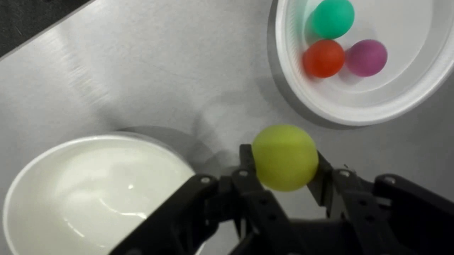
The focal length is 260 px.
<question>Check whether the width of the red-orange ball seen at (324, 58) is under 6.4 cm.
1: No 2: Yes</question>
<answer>2: Yes</answer>
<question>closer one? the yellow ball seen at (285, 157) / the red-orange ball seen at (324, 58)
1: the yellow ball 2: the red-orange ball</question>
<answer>1: the yellow ball</answer>
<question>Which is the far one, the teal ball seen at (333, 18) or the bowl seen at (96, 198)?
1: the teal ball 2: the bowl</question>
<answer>2: the bowl</answer>
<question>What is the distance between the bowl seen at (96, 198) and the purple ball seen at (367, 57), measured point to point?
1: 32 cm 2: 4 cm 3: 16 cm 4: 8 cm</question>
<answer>1: 32 cm</answer>
